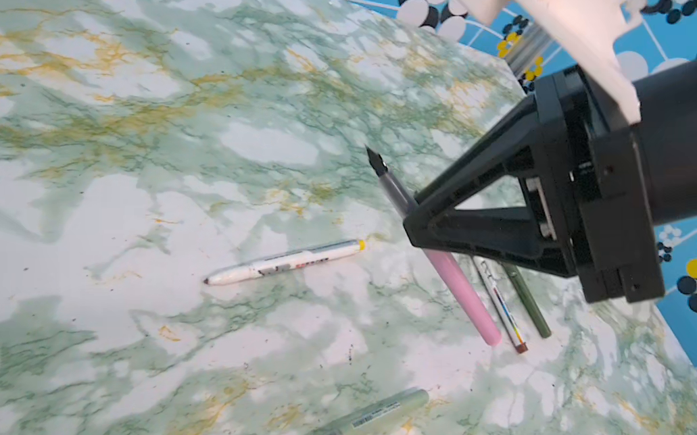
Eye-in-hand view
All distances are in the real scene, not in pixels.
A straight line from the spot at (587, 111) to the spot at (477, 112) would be 0.517 m long.
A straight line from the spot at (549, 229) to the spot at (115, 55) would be 0.332 m long.
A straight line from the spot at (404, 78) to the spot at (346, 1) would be 0.125 m long.
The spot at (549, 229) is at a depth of 0.176 m.
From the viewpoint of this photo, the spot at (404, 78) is 0.585 m away.
